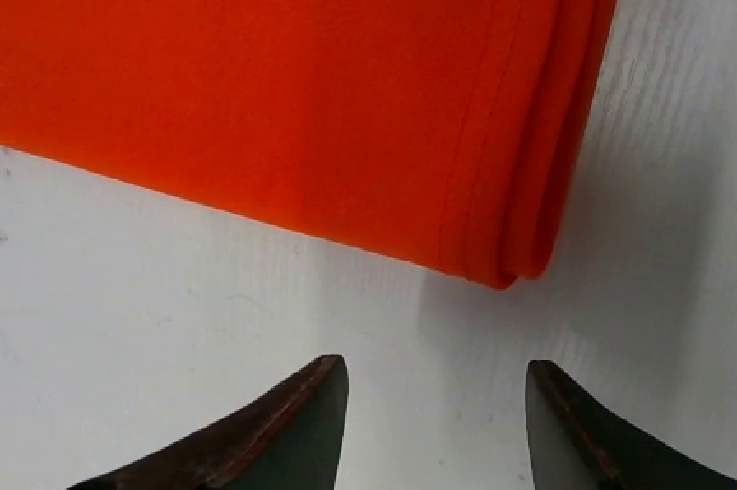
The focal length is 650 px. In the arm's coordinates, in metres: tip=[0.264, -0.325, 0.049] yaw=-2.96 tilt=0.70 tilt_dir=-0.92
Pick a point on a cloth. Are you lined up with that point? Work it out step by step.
Cloth: at (361, 69)
Spot straight below the gripper: (477, 333)
Error right in the picture ≈ -0.025 m
Error up in the picture ≈ 0.068 m
Picture right, in the arm's axes = (cos(yaw), sin(yaw)) = (cos(-2.96), sin(-2.96)) = (-0.984, -0.181)
Picture up, in the arm's axes = (-sin(yaw), cos(yaw)) = (0.181, -0.984)
Move = error right × picture right + error up × picture up = -0.025 × (-0.984, -0.181) + 0.068 × (0.181, -0.984) = (0.037, -0.062) m
Goal = tip + move = (0.264, -0.325) + (0.037, -0.062) = (0.301, -0.387) m
Distance to move = √(0.037² + (-0.062)²) = 0.072 m
Lined up (within 0.02 m)? 0.072 ≥ 0.02, so no
